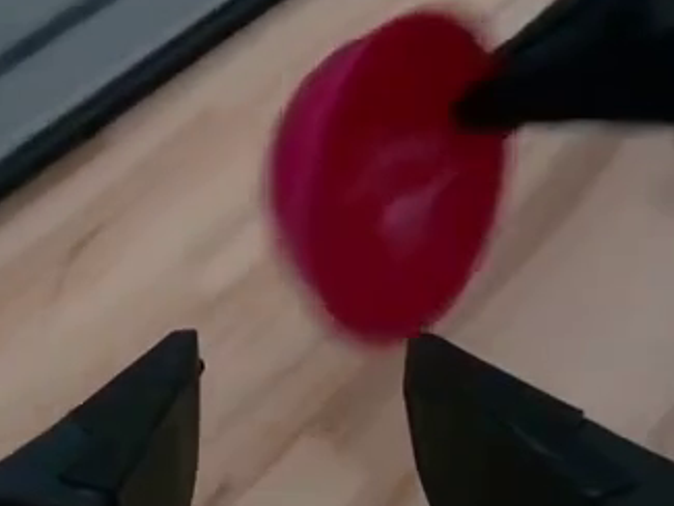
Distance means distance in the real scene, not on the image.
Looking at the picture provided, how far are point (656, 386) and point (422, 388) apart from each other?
0.352 m

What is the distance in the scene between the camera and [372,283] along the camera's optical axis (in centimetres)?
24.7

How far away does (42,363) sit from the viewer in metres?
0.379

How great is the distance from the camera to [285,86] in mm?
499

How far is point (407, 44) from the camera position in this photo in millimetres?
232

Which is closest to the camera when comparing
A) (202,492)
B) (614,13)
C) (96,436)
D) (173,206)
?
(96,436)

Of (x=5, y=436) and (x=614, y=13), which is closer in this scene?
(x=614, y=13)

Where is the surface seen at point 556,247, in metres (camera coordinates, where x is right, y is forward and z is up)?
(0.137, 0.445, 0.003)

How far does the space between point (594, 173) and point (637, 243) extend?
0.188 feet

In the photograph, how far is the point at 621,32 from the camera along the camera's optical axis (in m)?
0.220

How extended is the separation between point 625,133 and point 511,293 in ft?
0.522

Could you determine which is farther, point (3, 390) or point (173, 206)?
point (173, 206)

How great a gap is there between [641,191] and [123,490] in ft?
1.544

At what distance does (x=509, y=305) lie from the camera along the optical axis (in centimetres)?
42.2

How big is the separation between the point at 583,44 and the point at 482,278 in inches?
8.55

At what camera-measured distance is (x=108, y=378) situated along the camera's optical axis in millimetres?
379

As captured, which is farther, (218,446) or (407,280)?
(218,446)

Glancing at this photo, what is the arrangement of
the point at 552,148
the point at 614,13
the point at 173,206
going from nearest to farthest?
the point at 614,13 → the point at 173,206 → the point at 552,148

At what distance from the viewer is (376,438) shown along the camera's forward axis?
0.374 m

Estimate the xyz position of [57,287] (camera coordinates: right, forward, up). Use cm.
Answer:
(-17.6, 40.5, -2.2)

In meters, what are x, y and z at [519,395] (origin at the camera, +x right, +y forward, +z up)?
(0.021, 0.083, -0.017)

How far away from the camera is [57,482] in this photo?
5.8 cm

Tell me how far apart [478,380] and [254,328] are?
1.054 feet
